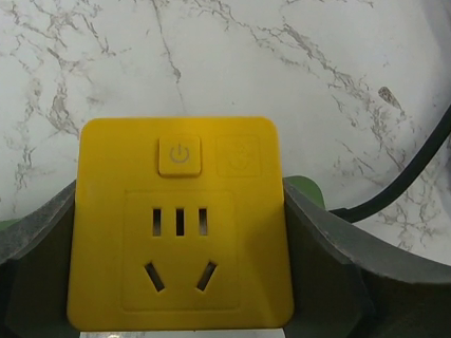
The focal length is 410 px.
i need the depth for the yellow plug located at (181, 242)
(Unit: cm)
11.0
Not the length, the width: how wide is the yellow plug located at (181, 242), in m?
0.057
